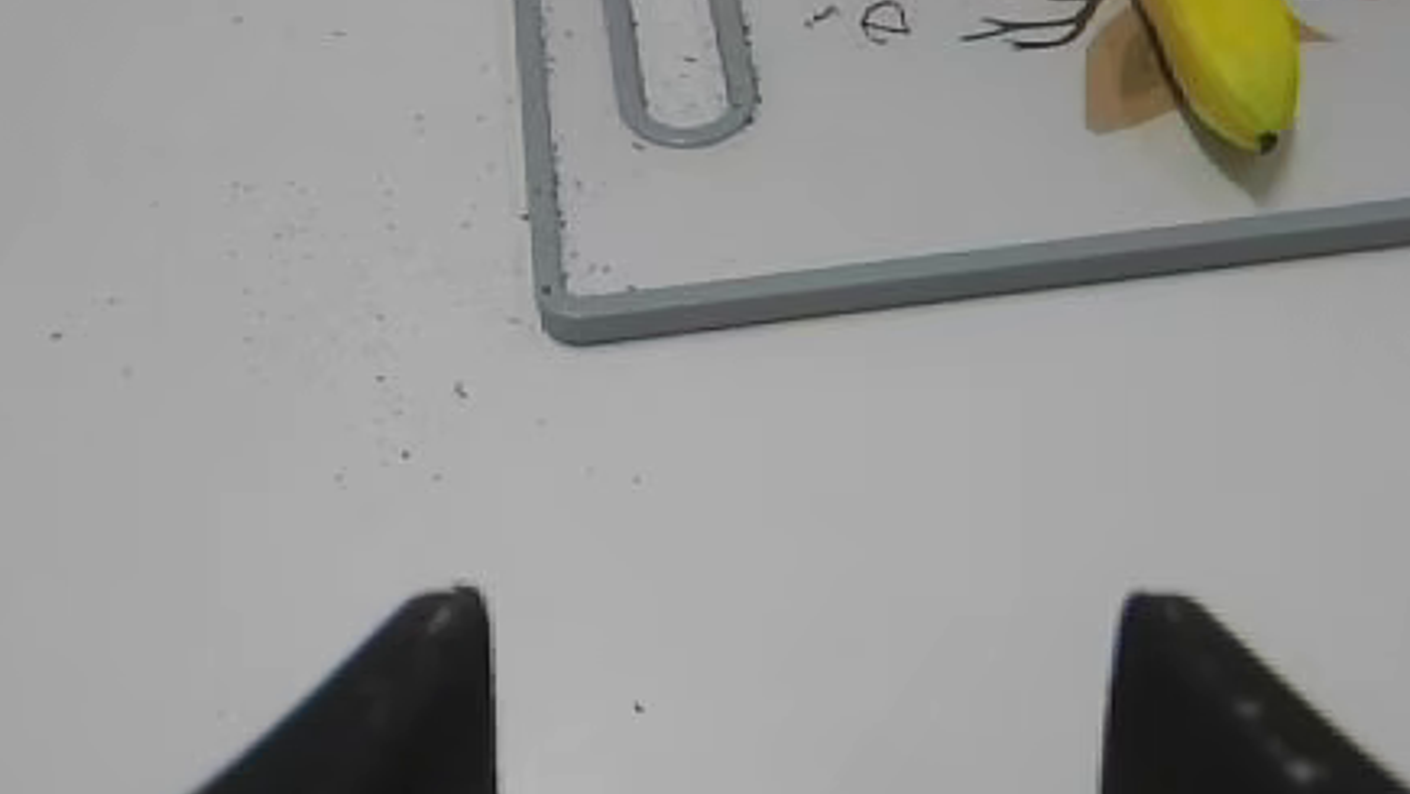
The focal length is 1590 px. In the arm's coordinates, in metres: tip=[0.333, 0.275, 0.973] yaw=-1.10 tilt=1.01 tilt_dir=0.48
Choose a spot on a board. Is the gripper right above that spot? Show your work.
Board: at (792, 176)
Where the gripper would land: below the image
Offset right in the image ≈ -0.001 m
Offset up in the image ≈ 0.242 m
Image right, in the arm's axes = (cos(yaw), sin(yaw)) = (cos(-1.10), sin(-1.10)) = (0.454, -0.891)
Image up, in the arm's axes = (-sin(yaw), cos(yaw)) = (0.891, 0.454)
Move = offset right * image right + offset up * image up = -0.001 * (0.454, -0.891) + 0.242 * (0.891, 0.454) = (0.215, 0.111) m
Goal = tip + move = (0.333, 0.275) + (0.215, 0.111) = (0.548, 0.386) m
Distance to move = sqrt(0.215^2 + 0.111^2) = 0.242 m
Lined up (within 0.02 m)? 0.242 >= 0.02, so no
